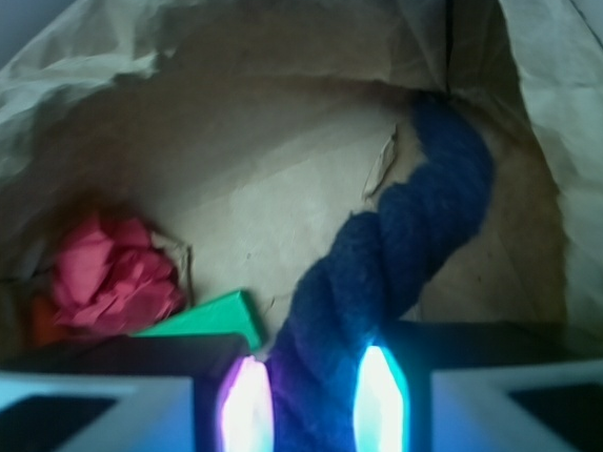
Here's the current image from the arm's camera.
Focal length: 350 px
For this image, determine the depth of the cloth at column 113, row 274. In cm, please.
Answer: 14.7 cm.
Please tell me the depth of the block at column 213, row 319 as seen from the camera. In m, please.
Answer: 0.160 m.
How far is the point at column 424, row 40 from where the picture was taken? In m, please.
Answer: 0.103 m.
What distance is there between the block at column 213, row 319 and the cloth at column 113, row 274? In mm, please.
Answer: 48 mm.
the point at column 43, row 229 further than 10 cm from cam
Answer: Yes.
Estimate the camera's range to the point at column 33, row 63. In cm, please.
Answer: 8.8 cm.
